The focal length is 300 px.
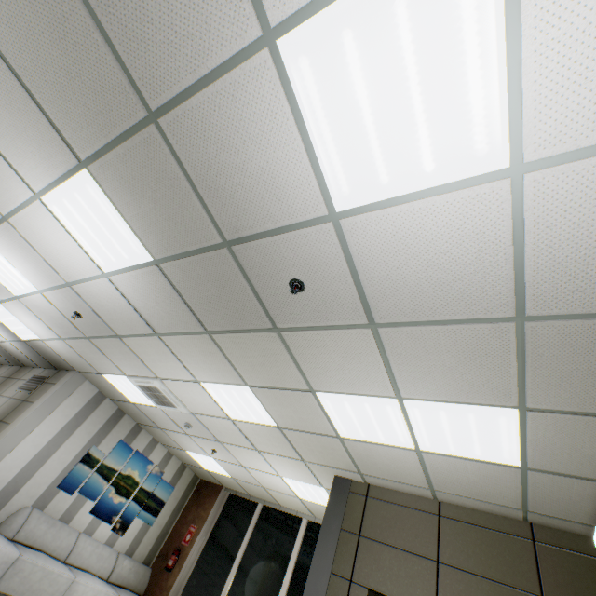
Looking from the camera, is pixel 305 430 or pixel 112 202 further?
pixel 305 430

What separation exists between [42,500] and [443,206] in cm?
861

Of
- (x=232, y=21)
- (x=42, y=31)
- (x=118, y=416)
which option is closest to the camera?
(x=232, y=21)

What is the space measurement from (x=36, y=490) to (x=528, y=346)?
851cm

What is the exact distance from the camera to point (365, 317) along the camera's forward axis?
2475 mm

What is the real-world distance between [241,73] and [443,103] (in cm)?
109

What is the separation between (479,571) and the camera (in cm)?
344

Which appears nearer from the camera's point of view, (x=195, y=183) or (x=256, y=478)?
(x=195, y=183)

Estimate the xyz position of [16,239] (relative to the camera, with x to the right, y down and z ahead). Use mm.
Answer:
(-3632, -750, 3842)

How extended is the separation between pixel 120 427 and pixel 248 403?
4.92 metres

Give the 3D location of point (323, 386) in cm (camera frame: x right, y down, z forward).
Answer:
(29, 101, 338)

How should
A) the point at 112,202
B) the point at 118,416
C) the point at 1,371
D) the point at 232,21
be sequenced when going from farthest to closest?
1. the point at 1,371
2. the point at 118,416
3. the point at 112,202
4. the point at 232,21

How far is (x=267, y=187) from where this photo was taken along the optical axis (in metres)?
2.05

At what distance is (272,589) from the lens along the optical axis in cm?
643

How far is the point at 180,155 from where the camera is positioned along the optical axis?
7.06ft

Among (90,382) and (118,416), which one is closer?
(90,382)

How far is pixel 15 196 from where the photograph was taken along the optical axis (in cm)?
323

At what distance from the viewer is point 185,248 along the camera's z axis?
2752 mm

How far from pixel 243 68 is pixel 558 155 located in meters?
1.66

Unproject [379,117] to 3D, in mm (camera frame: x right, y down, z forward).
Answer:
(426, -943, 1560)

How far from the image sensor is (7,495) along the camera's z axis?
554 cm

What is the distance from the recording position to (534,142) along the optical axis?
1.40 m

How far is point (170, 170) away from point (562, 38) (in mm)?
2284
